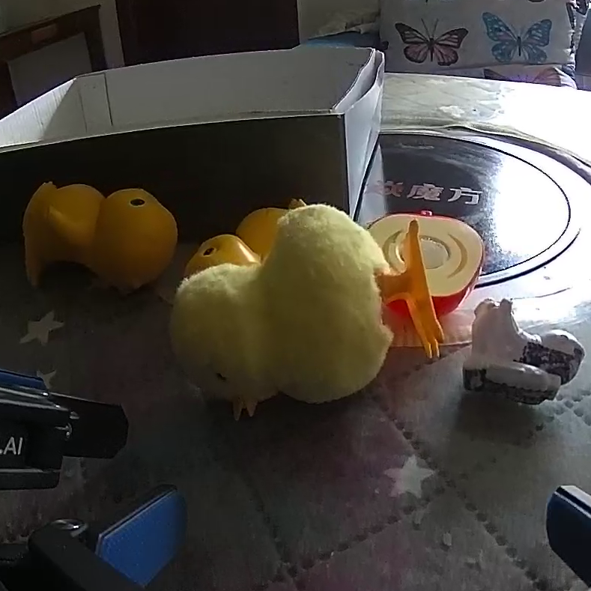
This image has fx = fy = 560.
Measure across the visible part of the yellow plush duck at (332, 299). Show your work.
True size ≈ 8.8 cm
Endpoints: (172, 337), (425, 278)
Size in the image = √((425 - 172)² + (337 - 278)²) = 260 px
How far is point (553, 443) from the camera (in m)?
0.18
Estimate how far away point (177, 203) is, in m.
0.28
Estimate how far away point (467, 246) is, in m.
0.24
